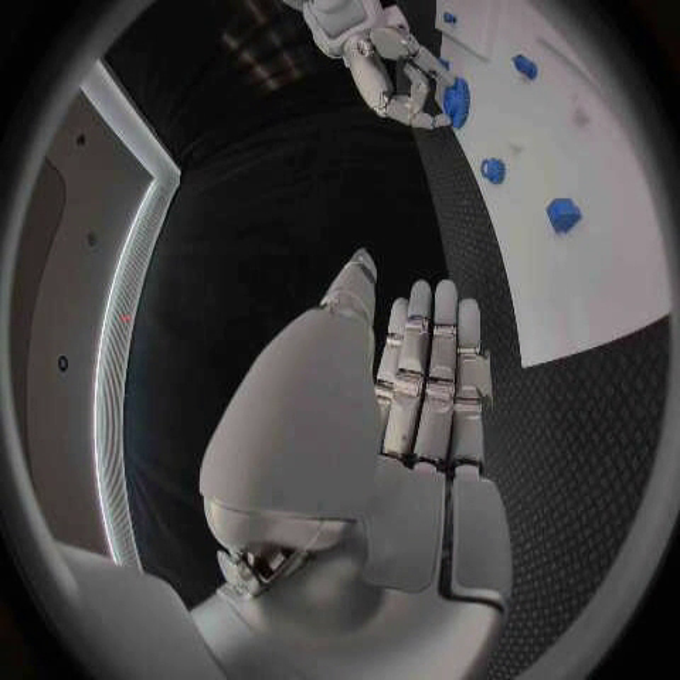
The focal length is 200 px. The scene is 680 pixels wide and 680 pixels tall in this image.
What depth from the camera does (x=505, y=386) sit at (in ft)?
0.476

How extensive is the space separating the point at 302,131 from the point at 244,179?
0.446 metres

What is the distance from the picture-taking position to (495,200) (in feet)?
0.452

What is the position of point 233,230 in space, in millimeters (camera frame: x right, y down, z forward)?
(-556, -447, 818)

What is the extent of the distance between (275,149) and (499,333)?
1.354m

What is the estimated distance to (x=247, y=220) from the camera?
32.14 inches

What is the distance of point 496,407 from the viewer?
0.510ft

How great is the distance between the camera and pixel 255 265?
2.406ft

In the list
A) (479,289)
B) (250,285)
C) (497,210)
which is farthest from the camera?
(250,285)

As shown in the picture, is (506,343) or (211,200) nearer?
(506,343)

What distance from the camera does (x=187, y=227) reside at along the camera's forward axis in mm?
899

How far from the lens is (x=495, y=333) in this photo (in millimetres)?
162

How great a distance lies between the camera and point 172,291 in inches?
31.20

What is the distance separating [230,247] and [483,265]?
0.976 metres

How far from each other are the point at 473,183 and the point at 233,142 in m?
1.695

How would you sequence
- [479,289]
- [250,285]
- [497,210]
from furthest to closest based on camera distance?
[250,285] > [479,289] > [497,210]

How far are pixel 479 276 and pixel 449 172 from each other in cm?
15.6

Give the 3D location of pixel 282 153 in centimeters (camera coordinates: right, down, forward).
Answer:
(-36.0, -89.0, 90.5)

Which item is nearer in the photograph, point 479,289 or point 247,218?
point 479,289

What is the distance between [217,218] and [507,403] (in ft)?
4.191

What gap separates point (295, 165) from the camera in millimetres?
855

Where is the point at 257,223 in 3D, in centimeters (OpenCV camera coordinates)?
(-40.9, -44.8, 79.7)

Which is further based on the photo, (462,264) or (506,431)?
(462,264)
